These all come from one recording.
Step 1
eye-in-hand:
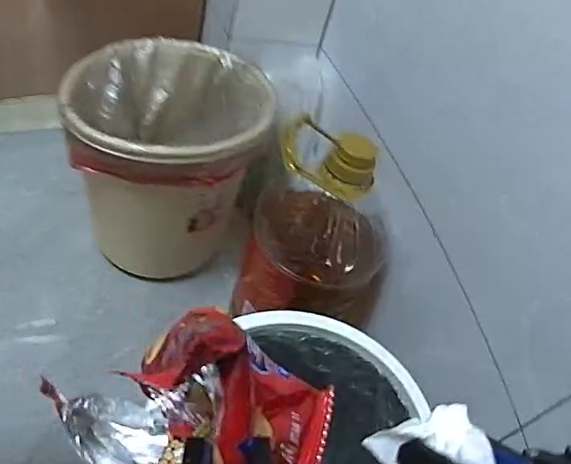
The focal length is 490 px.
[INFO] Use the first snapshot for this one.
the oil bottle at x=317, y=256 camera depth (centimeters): 52.9
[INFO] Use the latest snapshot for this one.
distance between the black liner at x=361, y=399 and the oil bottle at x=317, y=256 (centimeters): 16.2
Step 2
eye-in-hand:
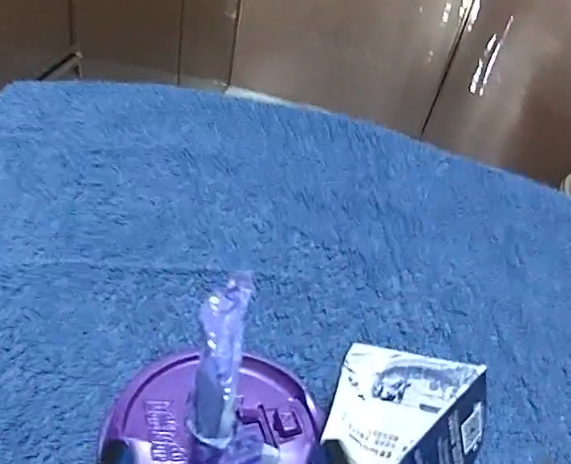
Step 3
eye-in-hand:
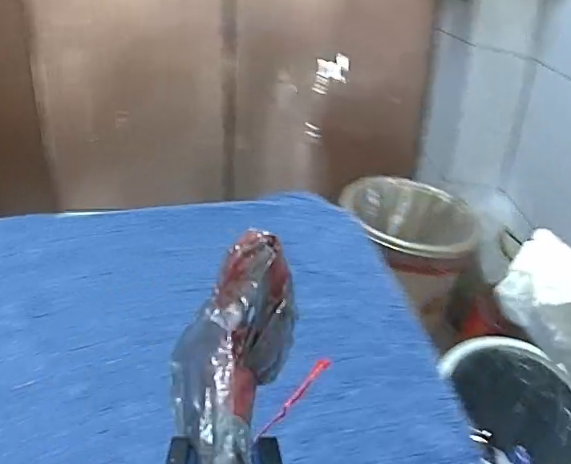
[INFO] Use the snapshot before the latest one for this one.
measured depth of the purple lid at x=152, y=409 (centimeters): 15.0
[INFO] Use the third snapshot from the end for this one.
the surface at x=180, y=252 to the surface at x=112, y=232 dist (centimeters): 10.0
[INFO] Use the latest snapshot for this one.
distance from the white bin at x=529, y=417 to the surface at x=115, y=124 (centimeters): 103.7
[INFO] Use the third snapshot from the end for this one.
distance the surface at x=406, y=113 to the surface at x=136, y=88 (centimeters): 37.3
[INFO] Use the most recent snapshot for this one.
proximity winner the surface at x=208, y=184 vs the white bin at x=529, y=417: white bin at x=529, y=417
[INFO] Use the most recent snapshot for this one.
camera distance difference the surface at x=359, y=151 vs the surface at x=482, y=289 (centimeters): 36.0
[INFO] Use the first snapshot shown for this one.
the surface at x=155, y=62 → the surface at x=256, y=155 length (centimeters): 23.4
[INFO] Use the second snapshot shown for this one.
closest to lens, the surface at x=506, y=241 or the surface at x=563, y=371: surface at x=563, y=371
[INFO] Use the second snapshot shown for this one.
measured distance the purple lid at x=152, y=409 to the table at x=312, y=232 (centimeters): 13.3
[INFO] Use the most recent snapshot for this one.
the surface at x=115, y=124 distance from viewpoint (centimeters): 110.0
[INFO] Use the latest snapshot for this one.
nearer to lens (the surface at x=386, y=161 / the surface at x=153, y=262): surface at x=153, y=262
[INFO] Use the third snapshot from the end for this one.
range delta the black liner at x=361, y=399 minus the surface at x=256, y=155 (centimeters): -14.4
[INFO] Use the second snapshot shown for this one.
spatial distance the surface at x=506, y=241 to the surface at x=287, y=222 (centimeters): 14.2
